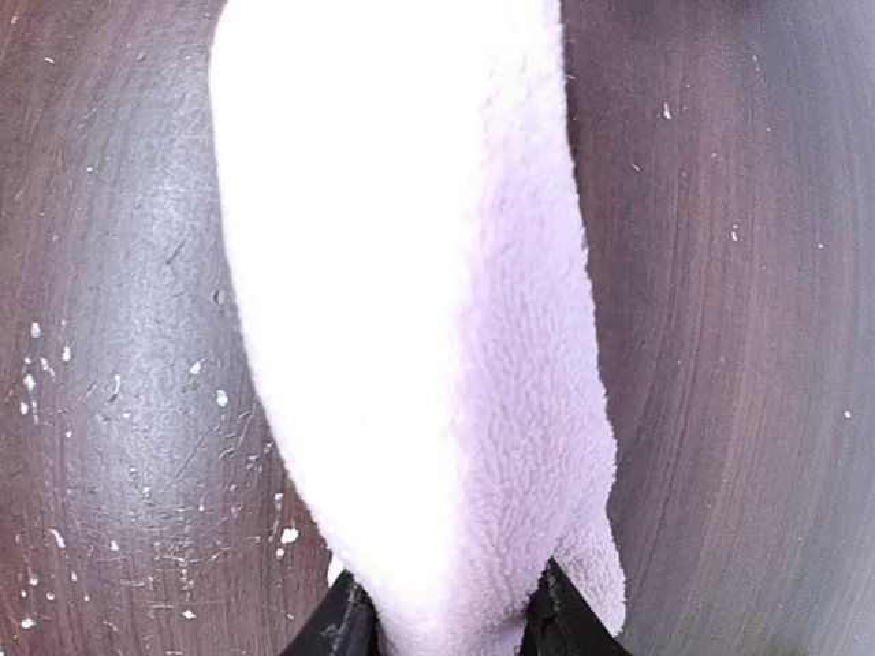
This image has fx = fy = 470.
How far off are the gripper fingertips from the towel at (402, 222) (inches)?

3.0 inches, roughly.

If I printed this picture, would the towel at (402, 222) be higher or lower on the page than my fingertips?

The towel at (402, 222) is higher in the picture.

